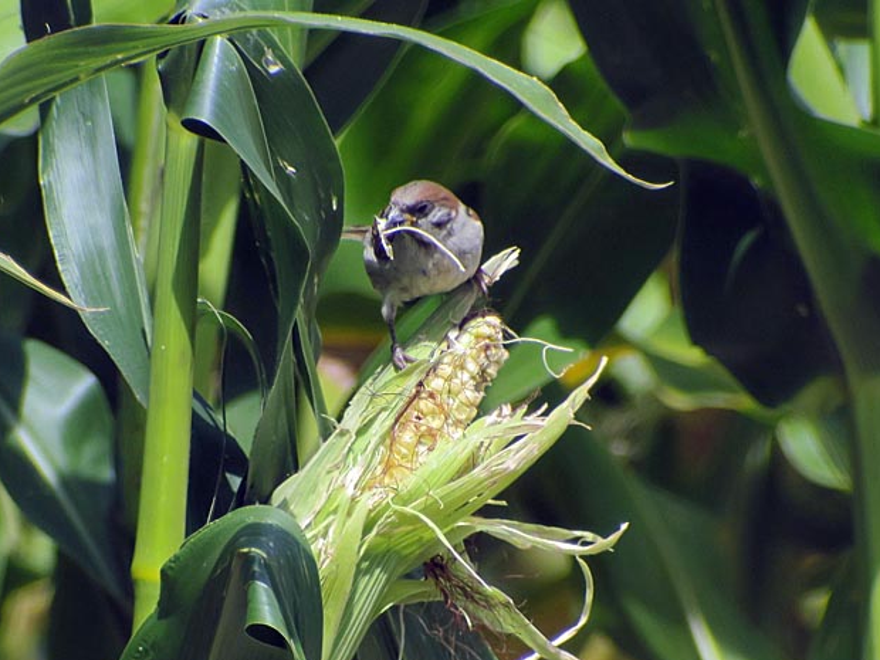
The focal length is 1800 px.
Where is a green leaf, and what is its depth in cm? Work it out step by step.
Pixel: (94, 229)
Endpoints: (66, 92), (142, 402)
Span in pixels = √((142 - 66)² + (402 - 92)²) = 319 px
Actual span ≈ 16.7 cm
Depth = focal length × actual span / span in pixels = 1800 × 16.7 / 319 = 94.2 cm
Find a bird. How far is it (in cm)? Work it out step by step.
Pixel: (420, 250)
Endpoints: (392, 362), (446, 189)
Span in pixels = √((446 - 392)² + (362 - 189)²) = 181 px
Actual span ≈ 10.3 cm
Depth = focal length × actual span / span in pixels = 1800 × 10.3 / 181 = 102.4 cm
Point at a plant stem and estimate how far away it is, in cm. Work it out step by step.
Pixel: (171, 371)
Endpoints: (136, 626), (179, 124)
Span in pixels = √((179 - 136)² + (626 - 124)²) = 504 px
Actual span ≈ 24.8 cm
Depth = focal length × actual span / span in pixels = 1800 × 24.8 / 504 = 88.6 cm
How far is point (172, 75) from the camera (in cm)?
87.9
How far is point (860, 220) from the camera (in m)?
1.15
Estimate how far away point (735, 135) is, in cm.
120.0
